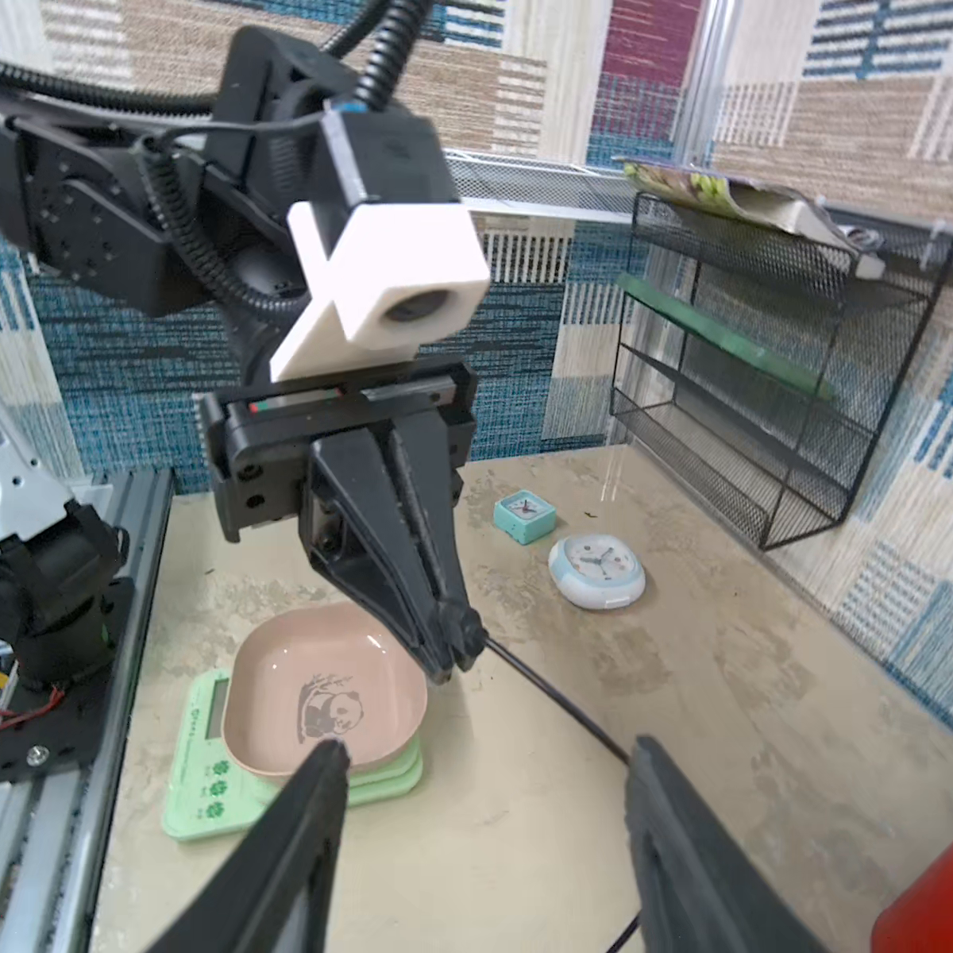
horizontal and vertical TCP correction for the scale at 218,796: left by 197 millimeters; down by 280 millimeters
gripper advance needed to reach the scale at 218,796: 184 millimeters
